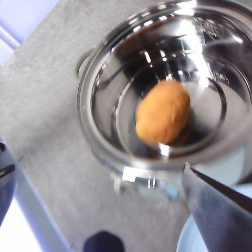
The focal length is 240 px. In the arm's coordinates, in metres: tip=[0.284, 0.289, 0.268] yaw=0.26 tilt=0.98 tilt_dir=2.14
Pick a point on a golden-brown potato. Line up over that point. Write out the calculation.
Golden-brown potato: at (163, 111)
Going straight down, the gripper lands at: (173, 229)
Gap right in the picture ≈ 0.023 m (as if seen from straight overhead; perspective puts the point's pixel left of the landing spot)
Gap up in the picture ≈ 0.122 m
Picture right, in the arm's axes = (cos(yaw), sin(yaw)) = (cos(0.26), sin(0.26)) = (0.966, 0.257)
Picture up, in the arm's axes = (-sin(yaw), cos(yaw)) = (-0.257, 0.966)
Move = gap right * picture right + gap up * picture up = 0.023 * (0.966, 0.257) + 0.122 * (-0.257, 0.966) = (-0.009, 0.124) m
Goal = tip + move = (0.284, 0.289) + (-0.009, 0.124) = (0.275, 0.413) m
Length of the move = sqrt((-0.009)^2 + 0.124^2) = 0.124 m
Lined up before moving (within 0.02 m)? 0.124 >= 0.02, so no
